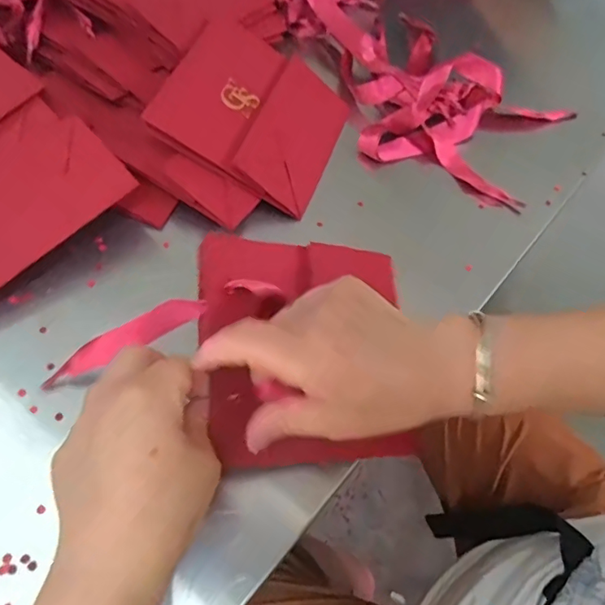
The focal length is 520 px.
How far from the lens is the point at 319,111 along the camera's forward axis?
452 millimetres

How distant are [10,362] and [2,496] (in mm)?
86

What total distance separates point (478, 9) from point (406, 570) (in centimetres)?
110.0

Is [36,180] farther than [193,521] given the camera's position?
Yes

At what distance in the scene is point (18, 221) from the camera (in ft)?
1.16

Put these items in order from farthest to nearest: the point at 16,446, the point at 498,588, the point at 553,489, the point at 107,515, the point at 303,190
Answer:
the point at 553,489 > the point at 303,190 > the point at 498,588 > the point at 16,446 > the point at 107,515

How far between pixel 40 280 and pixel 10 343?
49 mm

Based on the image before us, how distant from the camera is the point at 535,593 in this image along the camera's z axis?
330mm

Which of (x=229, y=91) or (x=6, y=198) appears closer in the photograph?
(x=6, y=198)

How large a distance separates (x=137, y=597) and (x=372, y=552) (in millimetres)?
944

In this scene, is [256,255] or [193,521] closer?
[193,521]

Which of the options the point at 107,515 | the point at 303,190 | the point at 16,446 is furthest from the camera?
the point at 303,190

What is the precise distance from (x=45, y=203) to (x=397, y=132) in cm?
29.3

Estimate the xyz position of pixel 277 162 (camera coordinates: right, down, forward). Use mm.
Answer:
(-20, -112, 412)

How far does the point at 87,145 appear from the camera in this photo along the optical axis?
14.40 inches

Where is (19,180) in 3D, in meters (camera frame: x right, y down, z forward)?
(-0.195, -0.084, 0.355)

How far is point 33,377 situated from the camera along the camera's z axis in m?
0.34

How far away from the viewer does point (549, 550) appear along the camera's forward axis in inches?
13.64

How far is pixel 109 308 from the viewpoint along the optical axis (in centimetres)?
36.7

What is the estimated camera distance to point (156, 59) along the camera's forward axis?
0.43 metres

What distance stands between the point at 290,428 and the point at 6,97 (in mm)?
320

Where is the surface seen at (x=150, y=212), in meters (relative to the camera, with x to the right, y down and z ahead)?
(-0.117, -0.069, 0.397)

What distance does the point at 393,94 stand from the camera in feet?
1.56
